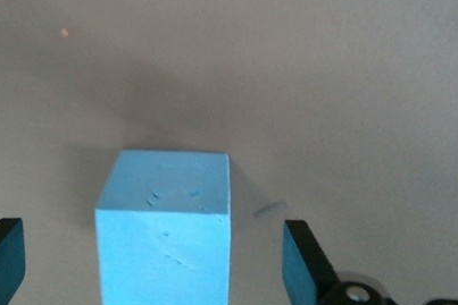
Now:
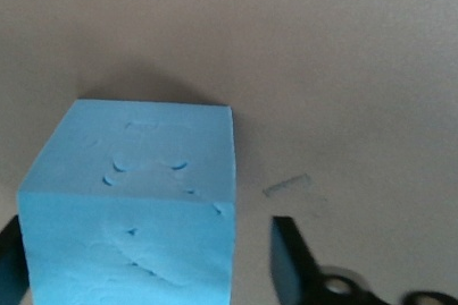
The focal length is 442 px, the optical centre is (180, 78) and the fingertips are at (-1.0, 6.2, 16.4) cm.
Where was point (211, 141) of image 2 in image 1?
[215, 176]
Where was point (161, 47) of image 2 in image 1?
[180, 115]
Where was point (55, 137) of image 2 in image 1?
[113, 177]
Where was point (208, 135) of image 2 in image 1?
[213, 172]
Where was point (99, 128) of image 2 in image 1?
[141, 169]
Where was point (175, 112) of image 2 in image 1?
[190, 158]
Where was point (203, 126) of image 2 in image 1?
[209, 167]
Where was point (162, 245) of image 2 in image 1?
[185, 243]
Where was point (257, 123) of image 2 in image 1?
[246, 164]
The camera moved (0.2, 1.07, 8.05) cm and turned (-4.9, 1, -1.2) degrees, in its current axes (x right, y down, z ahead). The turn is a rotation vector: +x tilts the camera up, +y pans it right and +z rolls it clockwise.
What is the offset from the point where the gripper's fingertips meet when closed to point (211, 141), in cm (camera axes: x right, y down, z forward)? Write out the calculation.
In image 1: (215, 176)
Lens distortion: small
Without the rotation = (215, 176) rotated by (4.9, -1, 1.2) degrees = (205, 138)
Shift in x = 205 - 211 = -6 px, too small to triangulate
Depth ≈ 14.5 cm
Right of the camera = (x - centre x) * depth / focal length = (211 - 180) * 14.5 / 442 = 1.0 cm
Down from the camera = (y - centre y) * depth / focal length = (141 - 78) * 14.5 / 442 = 2.1 cm
From the fingertips = (right, down, depth) - fingertips = (1.0, 2.1, 14.5) - (-1.0, 6.2, 16.4) = (2.0, -4.1, -1.9) cm
Would the fingertips close on that exact spot? no
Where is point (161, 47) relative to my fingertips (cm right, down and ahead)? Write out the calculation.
In image 1: (180, 115)
Lens distortion: small
Without the rotation = (180, 115) rotated by (4.9, -1, 1.2) degrees = (172, 77)
Shift in y = 77 - 47 = 30 px
Pixels from centre = 77 - 78 = -1 px
Depth = (focal length * move down - pixels from centre * move ahead) / shift = (442 * 1.07 - (-1) * 8.05) / 30 = (472.94 - (-8.05)) / 30 = 480.99 / 30 = 16.0 cm
Right of the camera = (x - centre x) * depth / focal length = (161 - 180) * 16.0 / 442 = -0.7 cm
Down from the camera = (y - centre y) * depth / focal length = (47 - 78) * 16.0 / 442 = -1.1 cm
From the fingertips = (right, down, depth) - fingertips = (-0.7, -1.1, 16.0) - (-1.0, 6.2, 16.4) = (0.3, -7.3, -0.4) cm
Would the fingertips close on that exact spot? no
